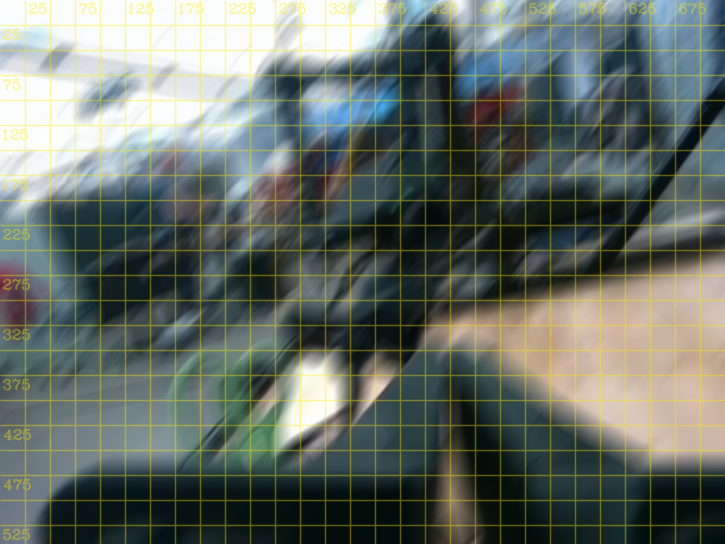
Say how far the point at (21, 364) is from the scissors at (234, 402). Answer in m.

4.50 m

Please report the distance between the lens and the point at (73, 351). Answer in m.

4.10 m

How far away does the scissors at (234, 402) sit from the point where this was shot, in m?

0.31 m

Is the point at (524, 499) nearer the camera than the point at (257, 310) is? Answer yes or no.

yes

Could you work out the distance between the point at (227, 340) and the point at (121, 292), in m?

1.19 m

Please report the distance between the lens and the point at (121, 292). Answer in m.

3.99 m

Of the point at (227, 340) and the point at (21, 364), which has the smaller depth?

the point at (227, 340)

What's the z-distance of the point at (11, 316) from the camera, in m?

3.91 m

